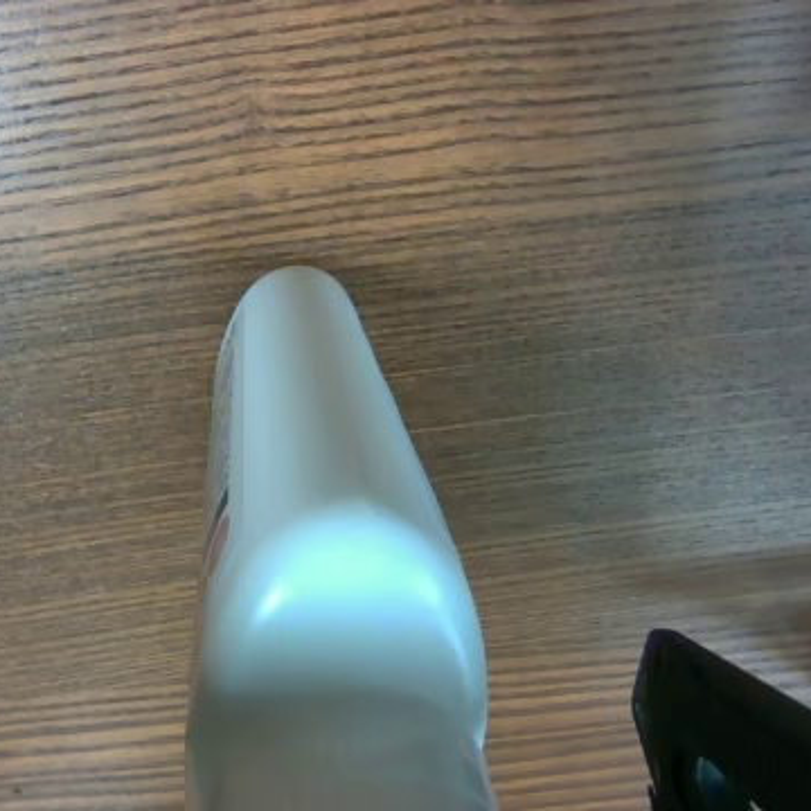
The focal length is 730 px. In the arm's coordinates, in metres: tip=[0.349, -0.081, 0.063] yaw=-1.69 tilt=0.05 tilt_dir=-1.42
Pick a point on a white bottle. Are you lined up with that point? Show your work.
White bottle: at (339, 679)
Where the gripper would land: (293, 413)
Error right in the image ≈ 0.002 m
Error up in the image ≈ 0.018 m, ignoring height (the point only appears below the landing spot because of the viewpoint)
Image right, in the arm's axes = (cos(yaw), sin(yaw)) = (cos(-1.69), sin(-1.69)) = (-0.119, -0.993)
Image up, in the arm's axes = (-sin(yaw), cos(yaw)) = (0.993, -0.119)
Move = error right × image right + error up × image up = 0.002 × (-0.119, -0.993) + 0.018 × (0.993, -0.119) = (0.018, -0.004) m
Goal = tip + move = (0.349, -0.081) + (0.018, -0.004) = (0.367, -0.085) m
Distance to move = √(0.018² + (-0.004)²) = 0.018 m
Lined up (within 0.02 m)? 0.018 < 0.02, so yes
